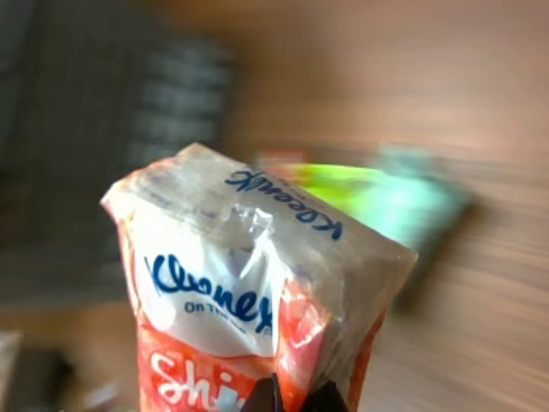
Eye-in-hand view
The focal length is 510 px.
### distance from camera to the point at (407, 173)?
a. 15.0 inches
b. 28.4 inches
a. 15.0 inches

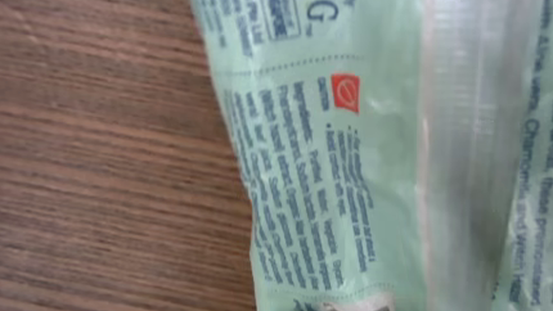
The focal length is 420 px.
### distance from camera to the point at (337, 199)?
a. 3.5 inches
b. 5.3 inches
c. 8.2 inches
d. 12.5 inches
a. 3.5 inches

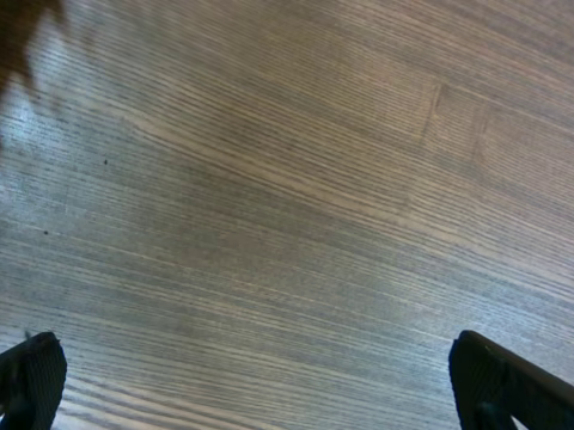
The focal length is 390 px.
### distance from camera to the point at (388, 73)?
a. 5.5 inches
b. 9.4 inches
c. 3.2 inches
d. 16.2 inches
b. 9.4 inches

